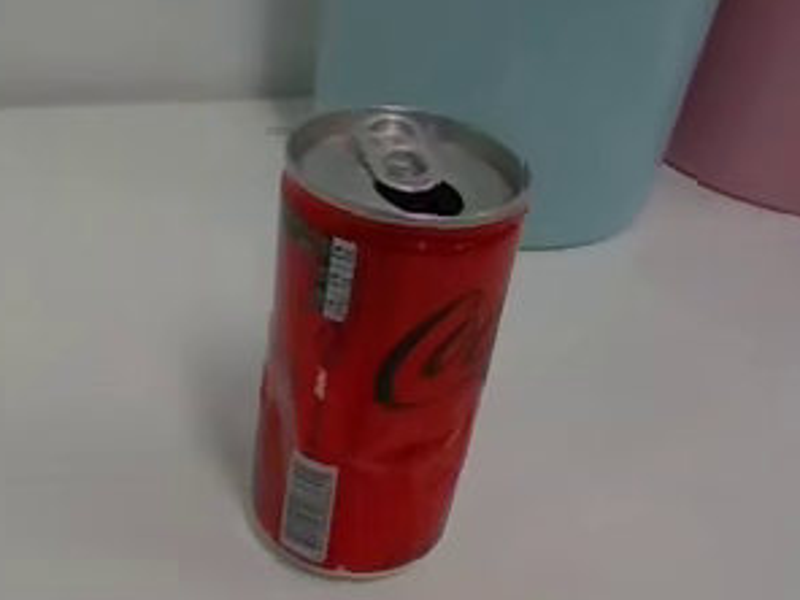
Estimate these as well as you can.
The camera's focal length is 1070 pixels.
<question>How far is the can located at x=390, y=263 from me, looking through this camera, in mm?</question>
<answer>roughly 209 mm</answer>
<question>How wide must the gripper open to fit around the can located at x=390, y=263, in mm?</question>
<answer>roughly 48 mm</answer>
